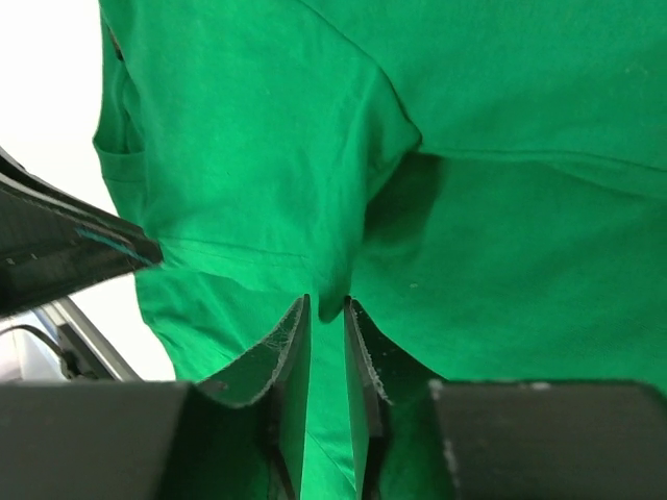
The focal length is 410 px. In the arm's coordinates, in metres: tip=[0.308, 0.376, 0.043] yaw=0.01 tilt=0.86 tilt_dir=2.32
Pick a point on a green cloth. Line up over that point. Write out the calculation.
Green cloth: pixel (462, 153)
Spot straight below the gripper: (367, 286)
Gap right in the picture ≈ 0.039 m
Gap up in the picture ≈ 0.056 m
Picture right, in the arm's axes = (cos(yaw), sin(yaw)) = (cos(0.01), sin(0.01)) = (1.000, 0.010)
Picture up, in the arm's axes = (-sin(yaw), cos(yaw)) = (-0.010, 1.000)
Move = gap right × picture right + gap up × picture up = 0.039 × (1.000, 0.010) + 0.056 × (-0.010, 1.000) = (0.038, 0.056) m
Target = tip + move = (0.308, 0.376) + (0.038, 0.056) = (0.346, 0.432) m
Distance to move = √(0.038² + 0.056²) = 0.068 m
Lined up before moving (within 0.02 m)? 0.068 ≥ 0.02, so no
